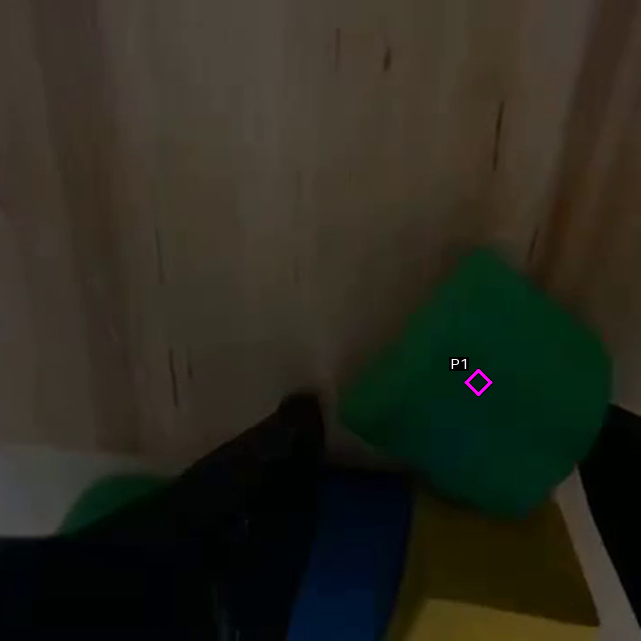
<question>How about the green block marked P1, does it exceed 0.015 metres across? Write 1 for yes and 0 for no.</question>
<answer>1</answer>
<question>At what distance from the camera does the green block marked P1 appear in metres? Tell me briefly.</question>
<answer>Roughly 0.083 metres from the viewpoint.</answer>
